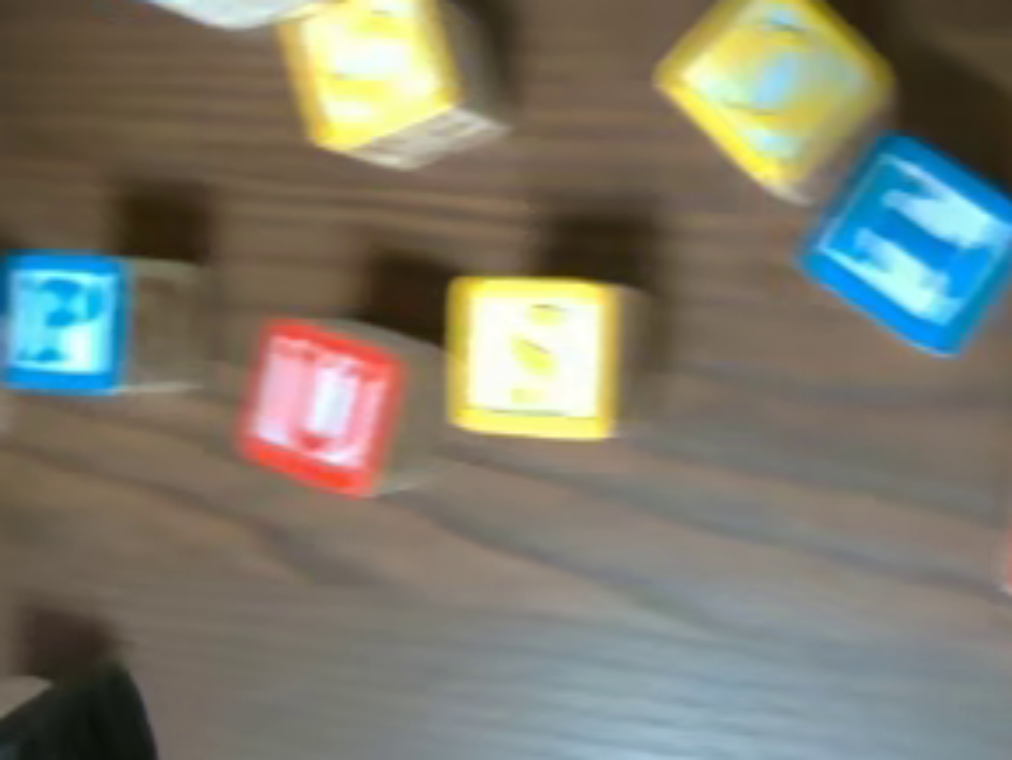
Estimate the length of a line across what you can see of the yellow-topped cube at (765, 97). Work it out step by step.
Real size ~ 3.1 cm
Opposite edges: (722, 144), (838, 22)
Apparent size = sqrt((838 - 722)**2 + (144 - 22)**2) = 168 px
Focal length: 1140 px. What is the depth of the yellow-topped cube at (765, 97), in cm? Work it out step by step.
Distance from the camera = focal length * real size / apparent size = 1140 * 3.1 / 168 = 21.0 cm
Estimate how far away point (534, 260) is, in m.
0.254
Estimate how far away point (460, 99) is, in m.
0.231
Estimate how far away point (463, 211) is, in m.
0.259
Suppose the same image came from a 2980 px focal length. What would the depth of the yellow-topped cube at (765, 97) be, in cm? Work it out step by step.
Distance from the camera = focal length * real size / apparent size = 2980 * 3.1 / 168 = 55.0 cm
